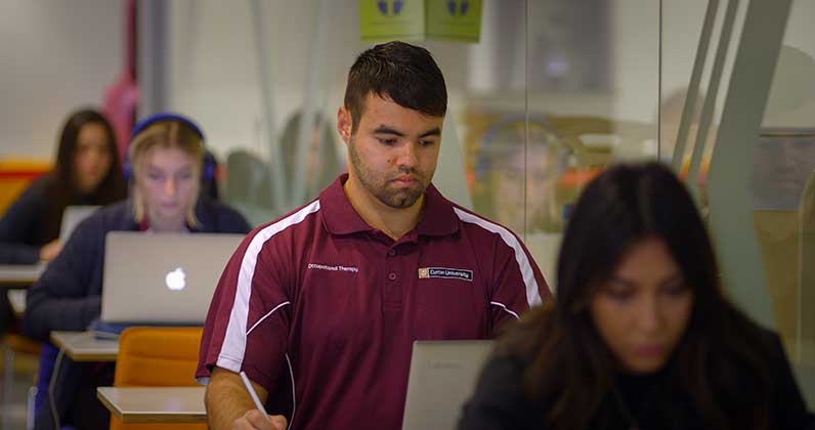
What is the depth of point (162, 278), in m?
6.623
